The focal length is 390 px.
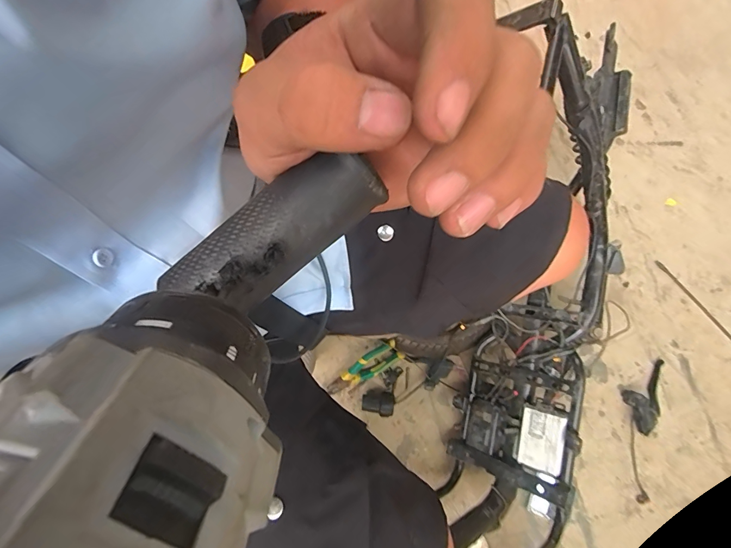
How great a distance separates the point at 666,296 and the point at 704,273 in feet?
0.406

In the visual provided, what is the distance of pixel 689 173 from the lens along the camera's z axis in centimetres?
102.1

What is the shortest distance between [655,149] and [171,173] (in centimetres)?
123.6

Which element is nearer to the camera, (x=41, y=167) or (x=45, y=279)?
(x=41, y=167)

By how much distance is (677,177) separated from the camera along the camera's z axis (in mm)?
1019

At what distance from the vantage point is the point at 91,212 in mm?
193

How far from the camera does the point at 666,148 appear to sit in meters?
1.034

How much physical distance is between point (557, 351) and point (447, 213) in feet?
2.282

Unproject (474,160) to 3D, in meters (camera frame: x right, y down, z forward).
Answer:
(0.029, -0.030, 0.103)

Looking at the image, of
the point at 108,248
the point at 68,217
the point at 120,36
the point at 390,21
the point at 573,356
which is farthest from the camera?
the point at 573,356

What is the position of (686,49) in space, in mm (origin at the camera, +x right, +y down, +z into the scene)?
(950, -664, 1156)

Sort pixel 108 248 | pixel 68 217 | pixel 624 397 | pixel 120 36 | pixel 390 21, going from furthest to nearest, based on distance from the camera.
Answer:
1. pixel 624 397
2. pixel 108 248
3. pixel 68 217
4. pixel 120 36
5. pixel 390 21

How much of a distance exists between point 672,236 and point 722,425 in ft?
1.436

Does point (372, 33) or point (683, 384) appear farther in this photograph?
point (683, 384)

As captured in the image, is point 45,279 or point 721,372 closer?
point 45,279

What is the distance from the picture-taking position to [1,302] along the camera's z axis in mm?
175

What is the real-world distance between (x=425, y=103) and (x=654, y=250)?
110.6 cm

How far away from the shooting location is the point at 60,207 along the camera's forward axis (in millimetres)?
174

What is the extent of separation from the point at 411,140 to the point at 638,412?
935mm

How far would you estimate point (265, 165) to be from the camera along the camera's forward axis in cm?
14.9

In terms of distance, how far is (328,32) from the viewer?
13.3 cm

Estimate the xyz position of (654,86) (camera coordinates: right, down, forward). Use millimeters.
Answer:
(817, -531, 1104)

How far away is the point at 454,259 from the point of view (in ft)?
1.246
